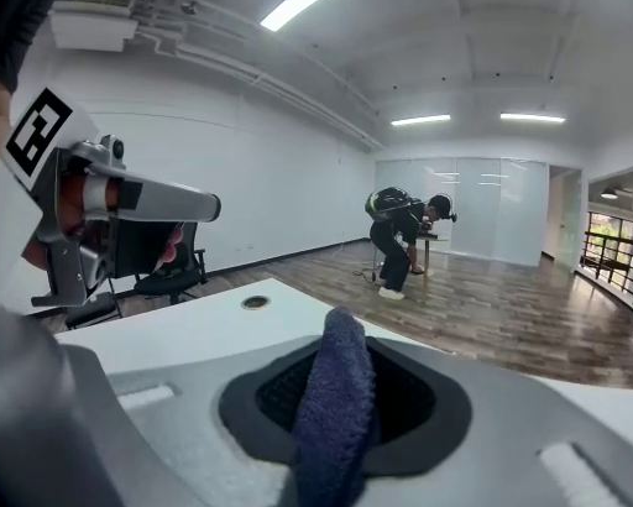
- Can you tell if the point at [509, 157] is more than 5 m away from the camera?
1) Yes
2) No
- 2
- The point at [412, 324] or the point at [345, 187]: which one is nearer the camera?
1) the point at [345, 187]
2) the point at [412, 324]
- 2
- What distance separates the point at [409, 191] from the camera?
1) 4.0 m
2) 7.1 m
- 1
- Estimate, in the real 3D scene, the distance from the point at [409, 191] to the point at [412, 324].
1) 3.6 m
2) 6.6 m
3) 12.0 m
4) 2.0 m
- 1
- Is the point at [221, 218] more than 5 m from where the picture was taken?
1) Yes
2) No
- 2
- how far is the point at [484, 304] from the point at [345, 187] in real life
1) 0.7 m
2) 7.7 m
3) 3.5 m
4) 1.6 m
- 3
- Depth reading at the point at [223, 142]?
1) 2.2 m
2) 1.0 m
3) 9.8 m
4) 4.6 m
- 1
